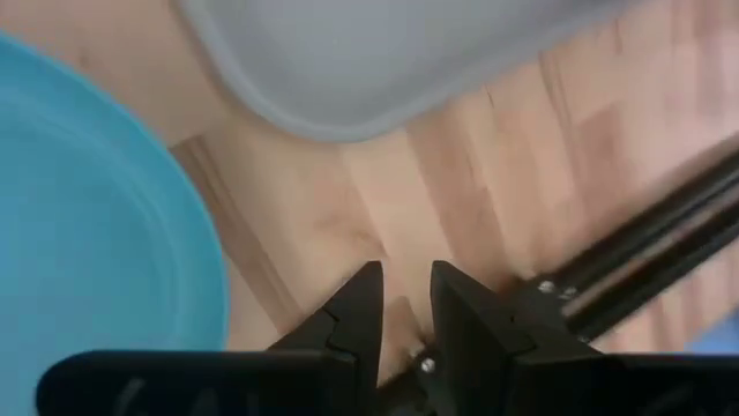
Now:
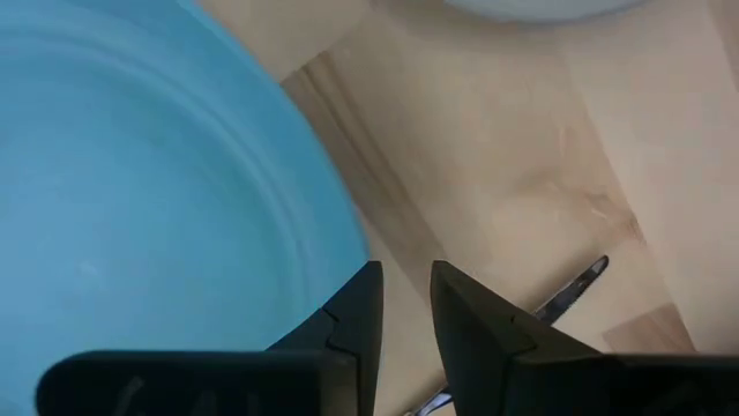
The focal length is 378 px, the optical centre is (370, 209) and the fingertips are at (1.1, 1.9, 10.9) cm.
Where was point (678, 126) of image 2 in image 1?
[400, 196]
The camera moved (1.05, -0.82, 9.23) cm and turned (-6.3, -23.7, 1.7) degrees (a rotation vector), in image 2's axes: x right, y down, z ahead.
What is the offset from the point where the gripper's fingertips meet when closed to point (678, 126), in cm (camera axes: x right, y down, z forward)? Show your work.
Match in image 1: (400, 196)
Lens distortion: small
Corrected for the turn = (400, 196) rotated by (6.3, 23.7, -1.7) degrees = (573, 145)
Disparity in x = 573 - 678 = -105 px
Pixels from centre = 573 - 370 = 203 px
Depth = (focal length * move right - pixels from centre * move ahead) / disparity = (378 * 1.05 - 203 * 9.23) / (-105) = (396.9 - 1873.69) / (-105) = -1476.79 / (-105) = 14.1 cm
Right of the camera ≈ 11.7 cm
Down from the camera ≈ -3.1 cm
From the fingertips = (right, down, depth) - fingertips = (11.7, -3.1, 14.1) - (1.1, 1.9, 10.9) = (10.6, -5.0, 3.2) cm
Would closing now pinch that exact spot? no
